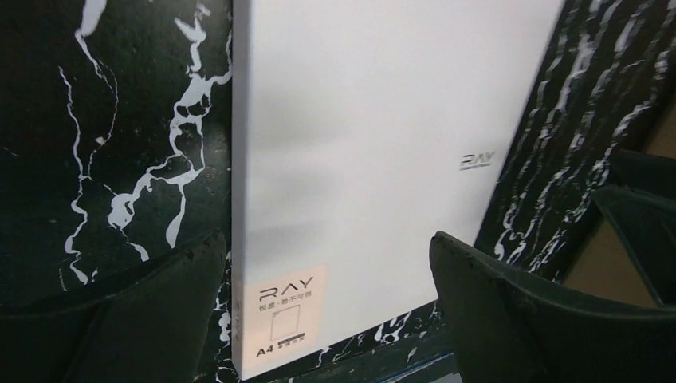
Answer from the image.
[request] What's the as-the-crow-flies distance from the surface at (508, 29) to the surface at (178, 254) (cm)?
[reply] 24.9 cm
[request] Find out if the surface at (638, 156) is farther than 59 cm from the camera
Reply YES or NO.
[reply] NO
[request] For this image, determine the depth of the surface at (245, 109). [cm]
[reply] Around 16.8 cm.
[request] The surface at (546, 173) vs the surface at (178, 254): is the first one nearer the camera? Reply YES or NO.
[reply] NO
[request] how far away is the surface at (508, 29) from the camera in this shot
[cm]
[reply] Close to 23.4 cm.
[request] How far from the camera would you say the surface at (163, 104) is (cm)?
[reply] Somewhere near 16.0 cm.
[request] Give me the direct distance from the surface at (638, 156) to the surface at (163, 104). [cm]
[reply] Roughly 34.3 cm.
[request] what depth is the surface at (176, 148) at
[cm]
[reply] 17.1 cm.
